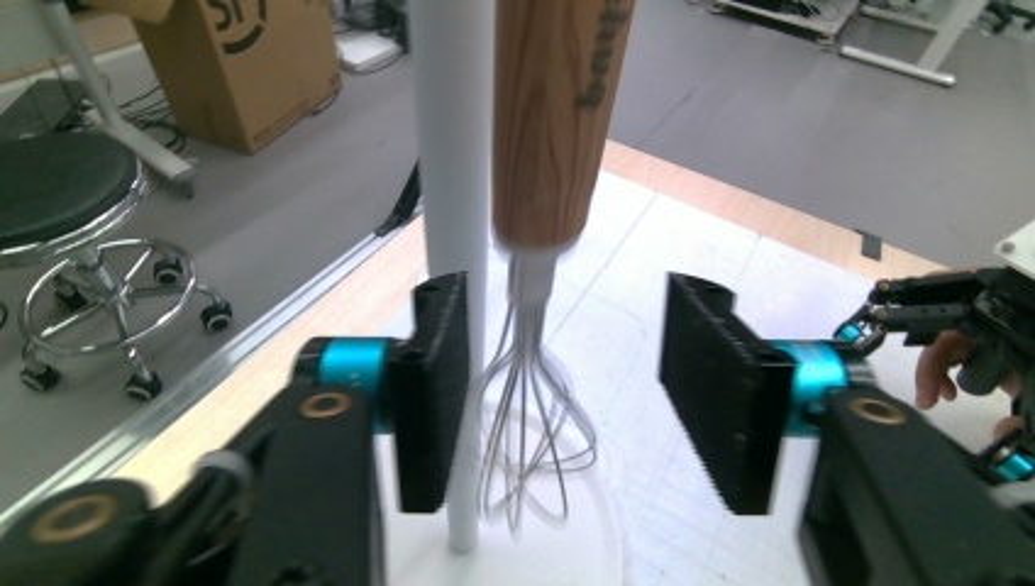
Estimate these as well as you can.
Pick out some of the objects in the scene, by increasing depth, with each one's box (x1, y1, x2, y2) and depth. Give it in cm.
- black round stool: [0, 134, 232, 400], 87.3 cm
- brown cardboard box: [134, 0, 342, 154], 151.3 cm

